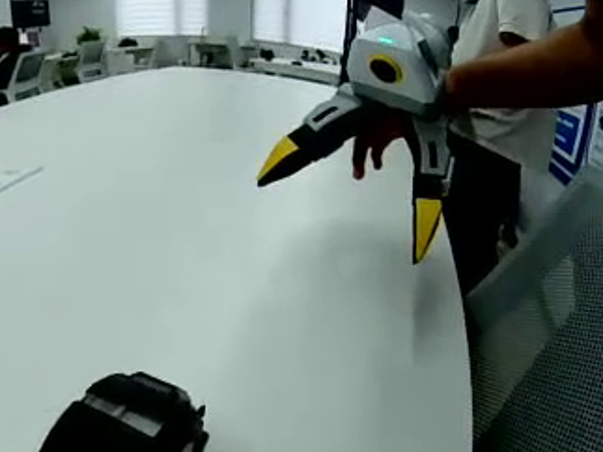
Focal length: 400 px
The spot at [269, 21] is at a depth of 497 cm.
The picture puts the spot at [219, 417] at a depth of 20 cm.
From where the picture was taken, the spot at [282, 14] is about 489 cm away.
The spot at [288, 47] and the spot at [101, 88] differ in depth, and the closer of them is the spot at [101, 88].
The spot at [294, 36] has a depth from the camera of 498 cm.
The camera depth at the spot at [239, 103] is 94 cm.
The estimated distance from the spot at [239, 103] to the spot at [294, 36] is 464 cm.
